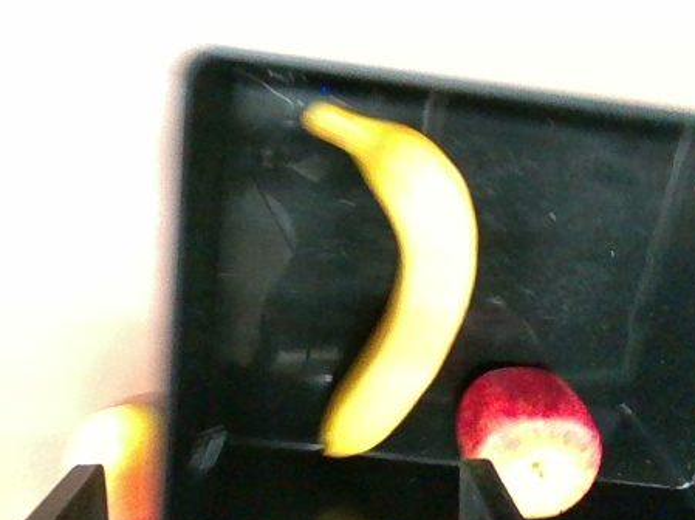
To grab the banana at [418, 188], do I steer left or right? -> right
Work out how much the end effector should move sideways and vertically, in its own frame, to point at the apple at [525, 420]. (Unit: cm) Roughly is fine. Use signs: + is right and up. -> (11, -3)
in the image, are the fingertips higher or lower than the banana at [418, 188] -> lower
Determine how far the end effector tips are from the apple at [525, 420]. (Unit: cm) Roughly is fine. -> 17
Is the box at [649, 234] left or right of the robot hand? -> right
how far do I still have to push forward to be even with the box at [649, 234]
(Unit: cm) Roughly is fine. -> 16
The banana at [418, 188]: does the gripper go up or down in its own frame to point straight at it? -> up
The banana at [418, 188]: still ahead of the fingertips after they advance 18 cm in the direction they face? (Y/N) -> N
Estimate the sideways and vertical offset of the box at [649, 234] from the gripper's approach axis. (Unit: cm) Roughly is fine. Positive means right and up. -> (18, 6)
